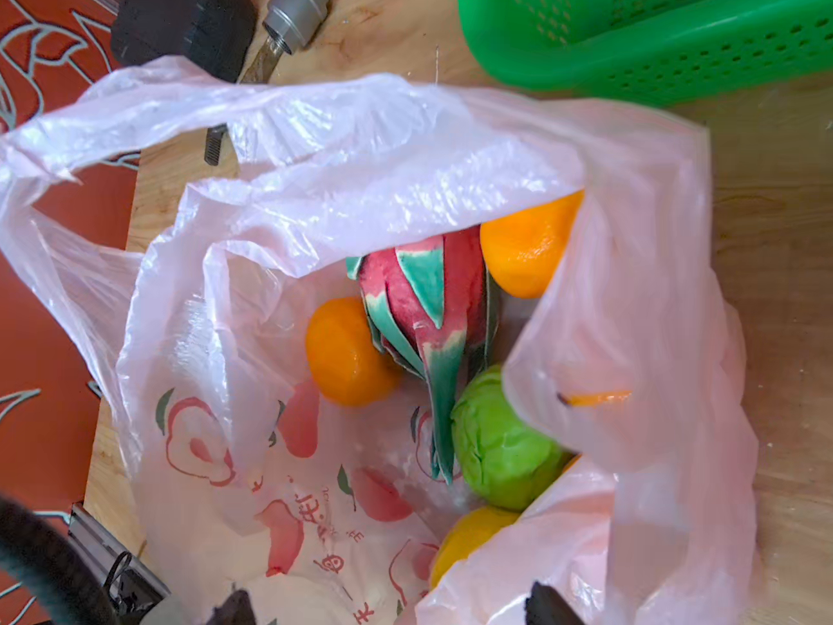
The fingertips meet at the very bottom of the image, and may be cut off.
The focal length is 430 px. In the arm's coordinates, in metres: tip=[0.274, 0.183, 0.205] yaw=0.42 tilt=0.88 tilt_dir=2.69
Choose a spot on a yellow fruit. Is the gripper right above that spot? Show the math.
Yellow fruit: at (358, 373)
Where the gripper would land: (540, 533)
Error right in the image ≈ -0.125 m
Error up in the image ≈ 0.075 m
Image right, in the arm's axes = (cos(yaw), sin(yaw)) = (cos(0.42), sin(0.42)) = (0.913, 0.408)
Image up, in the arm's axes = (-sin(yaw), cos(yaw)) = (-0.408, 0.913)
Move = error right · image right + error up · image up = -0.125 · (0.913, 0.408) + 0.075 · (-0.408, 0.913) = (-0.145, 0.017) m
New position = tip + move = (0.274, 0.183) + (-0.145, 0.017) = (0.129, 0.200) m
Distance to move = √((-0.145)² + 0.017²) = 0.146 m
Lined up (within 0.02 m)? 0.146 ≥ 0.02, so no
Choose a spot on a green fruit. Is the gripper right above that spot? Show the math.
Green fruit: at (512, 459)
Where the gripper would land: (540, 533)
Error right in the image ≈ -0.023 m
Error up in the image ≈ 0.025 m
Image right, in the arm's axes = (cos(yaw), sin(yaw)) = (cos(0.42), sin(0.42)) = (0.913, 0.408)
Image up, in the arm's axes = (-sin(yaw), cos(yaw)) = (-0.408, 0.913)
Move = error right · image right + error up · image up = -0.023 · (0.913, 0.408) + 0.025 · (-0.408, 0.913) = (-0.031, 0.013) m
New position = tip + move = (0.274, 0.183) + (-0.031, 0.013) = (0.243, 0.196) m
Distance to move = √((-0.031)² + 0.013²) = 0.034 m
Lined up (within 0.02 m)? 0.034 ≥ 0.02, so no
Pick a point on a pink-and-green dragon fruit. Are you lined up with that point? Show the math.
Pink-and-green dragon fruit: at (427, 288)
Where the gripper would land: (540, 533)
Error right in the image ≈ -0.059 m
Error up in the image ≈ 0.111 m
Image right, in the arm's axes = (cos(yaw), sin(yaw)) = (cos(0.42), sin(0.42)) = (0.913, 0.408)
Image up, in the arm's axes = (-sin(yaw), cos(yaw)) = (-0.408, 0.913)
Move = error right · image right + error up · image up = -0.059 · (0.913, 0.408) + 0.111 · (-0.408, 0.913) = (-0.099, 0.077) m
New position = tip + move = (0.274, 0.183) + (-0.099, 0.077) = (0.175, 0.260) m
Distance to move = √((-0.099)² + 0.077²) = 0.125 m
Lined up (within 0.02 m)? 0.125 ≥ 0.02, so no
